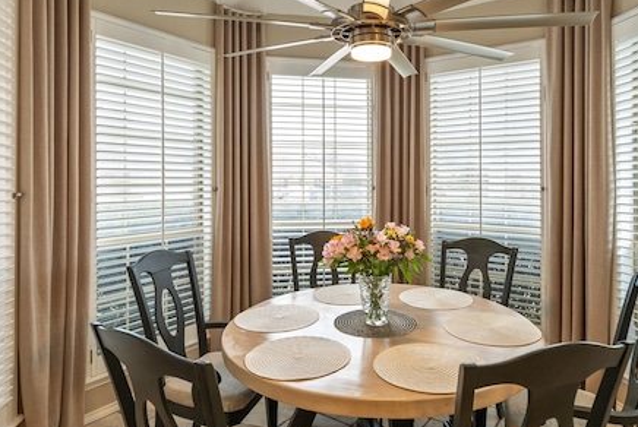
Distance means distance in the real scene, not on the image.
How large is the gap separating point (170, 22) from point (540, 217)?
9.66 ft

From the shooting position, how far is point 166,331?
91.5 inches

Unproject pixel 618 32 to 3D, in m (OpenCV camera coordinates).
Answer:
(1.83, -1.10, 2.48)

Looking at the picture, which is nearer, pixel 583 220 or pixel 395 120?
pixel 583 220

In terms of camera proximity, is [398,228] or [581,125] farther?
[581,125]

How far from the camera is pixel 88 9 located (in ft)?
7.98

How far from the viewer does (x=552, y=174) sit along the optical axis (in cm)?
285

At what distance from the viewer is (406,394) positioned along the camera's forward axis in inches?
55.2

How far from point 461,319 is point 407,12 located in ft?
4.53

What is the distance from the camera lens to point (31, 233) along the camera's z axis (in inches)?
87.7

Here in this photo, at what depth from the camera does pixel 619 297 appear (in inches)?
104

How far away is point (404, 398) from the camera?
1.38 metres

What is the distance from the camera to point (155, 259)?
239cm

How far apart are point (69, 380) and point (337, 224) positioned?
81.2 inches

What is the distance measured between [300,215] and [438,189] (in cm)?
116

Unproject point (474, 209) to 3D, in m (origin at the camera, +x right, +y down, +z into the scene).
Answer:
(1.23, -0.03, 3.35)

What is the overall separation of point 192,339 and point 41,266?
4.36 ft

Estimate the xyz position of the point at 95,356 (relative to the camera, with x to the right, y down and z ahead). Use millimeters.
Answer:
(-1319, 837, 2755)

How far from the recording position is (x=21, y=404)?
7.71 feet

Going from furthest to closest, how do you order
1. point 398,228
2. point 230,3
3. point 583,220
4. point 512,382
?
point 230,3, point 583,220, point 398,228, point 512,382

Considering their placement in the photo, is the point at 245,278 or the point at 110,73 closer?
the point at 110,73

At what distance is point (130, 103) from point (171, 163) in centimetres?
47

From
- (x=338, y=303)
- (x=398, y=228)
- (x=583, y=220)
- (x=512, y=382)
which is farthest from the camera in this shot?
(x=583, y=220)
